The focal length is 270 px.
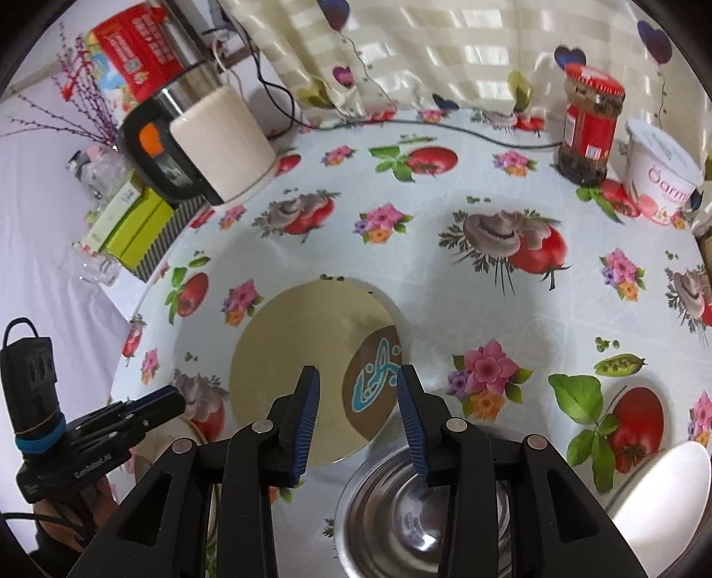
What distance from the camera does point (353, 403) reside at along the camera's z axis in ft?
0.587

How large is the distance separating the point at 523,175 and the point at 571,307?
165 millimetres

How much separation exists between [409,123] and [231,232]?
1.034ft

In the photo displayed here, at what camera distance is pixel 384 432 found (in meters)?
0.174

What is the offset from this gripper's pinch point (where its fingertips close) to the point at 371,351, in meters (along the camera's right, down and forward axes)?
(0.011, -0.002, 0.061)

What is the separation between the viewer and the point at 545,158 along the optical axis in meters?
0.242

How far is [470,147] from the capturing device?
0.285 meters

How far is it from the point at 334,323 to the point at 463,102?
14.92 inches

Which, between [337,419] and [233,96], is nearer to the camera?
[337,419]

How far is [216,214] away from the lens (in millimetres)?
400

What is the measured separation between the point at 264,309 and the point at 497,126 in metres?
0.389

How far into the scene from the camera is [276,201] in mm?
349

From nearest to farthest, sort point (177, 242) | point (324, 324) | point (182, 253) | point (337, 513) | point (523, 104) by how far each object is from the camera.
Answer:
point (337, 513)
point (324, 324)
point (523, 104)
point (182, 253)
point (177, 242)

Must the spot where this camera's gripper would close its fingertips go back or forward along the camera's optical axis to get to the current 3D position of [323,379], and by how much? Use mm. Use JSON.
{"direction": "forward", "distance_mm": 71}

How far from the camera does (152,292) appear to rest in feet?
1.200

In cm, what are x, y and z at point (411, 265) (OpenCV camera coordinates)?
(4.8, -3.2, 23.0)

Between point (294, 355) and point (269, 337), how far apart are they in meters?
0.029

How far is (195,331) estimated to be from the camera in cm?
28.6

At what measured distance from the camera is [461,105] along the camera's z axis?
315mm

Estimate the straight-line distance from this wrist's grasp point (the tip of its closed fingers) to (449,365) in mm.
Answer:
84

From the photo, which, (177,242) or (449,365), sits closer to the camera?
(449,365)

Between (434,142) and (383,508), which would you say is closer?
(383,508)

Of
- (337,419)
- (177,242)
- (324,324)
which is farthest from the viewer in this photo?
(177,242)

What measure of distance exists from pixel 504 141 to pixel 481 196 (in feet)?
0.422

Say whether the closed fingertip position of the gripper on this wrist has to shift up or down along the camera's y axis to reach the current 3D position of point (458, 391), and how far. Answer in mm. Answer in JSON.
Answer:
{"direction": "down", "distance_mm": 24}

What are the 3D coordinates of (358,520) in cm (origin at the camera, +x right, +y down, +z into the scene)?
(0.2, 12.8, 12.4)

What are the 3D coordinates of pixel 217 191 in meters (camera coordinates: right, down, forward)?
(-0.210, -0.170, 0.356)
